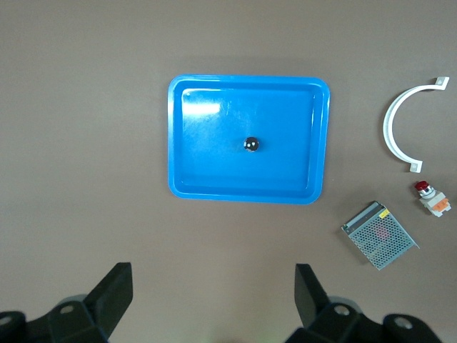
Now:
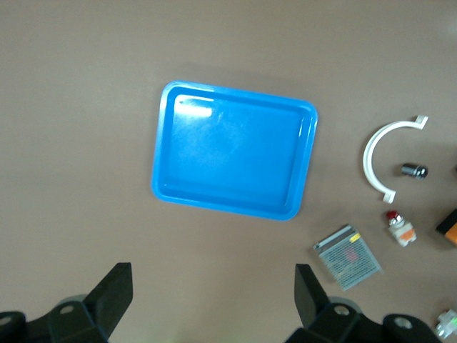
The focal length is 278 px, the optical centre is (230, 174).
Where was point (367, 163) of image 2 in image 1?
[388, 134]
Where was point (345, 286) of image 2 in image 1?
[379, 266]
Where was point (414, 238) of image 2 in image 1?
[448, 208]
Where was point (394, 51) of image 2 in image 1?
[404, 11]
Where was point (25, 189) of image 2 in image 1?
[48, 202]
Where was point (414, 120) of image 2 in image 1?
[434, 82]
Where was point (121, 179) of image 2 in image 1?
[138, 181]
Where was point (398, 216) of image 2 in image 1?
[428, 186]
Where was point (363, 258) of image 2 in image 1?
[396, 234]
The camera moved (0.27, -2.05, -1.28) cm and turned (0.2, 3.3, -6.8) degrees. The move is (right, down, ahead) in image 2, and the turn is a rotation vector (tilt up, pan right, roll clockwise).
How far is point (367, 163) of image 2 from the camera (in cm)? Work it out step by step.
In image 1: (388, 134)
Lens distortion: small
Without the rotation = (388, 134) rotated by (-0.2, -3.3, 6.8) degrees = (371, 154)
Shift in y = 154 − 163 = -9 px, too small to triangulate
Estimated depth ≈ 60.9 cm
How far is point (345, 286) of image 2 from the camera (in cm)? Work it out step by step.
In image 1: (379, 266)
Lens distortion: small
Without the rotation = (379, 266) rotated by (-0.2, -3.3, 6.8) degrees = (348, 280)
Shift in y = 280 − 286 = -6 px, too small to triangulate
Estimated depth ≈ 64.1 cm
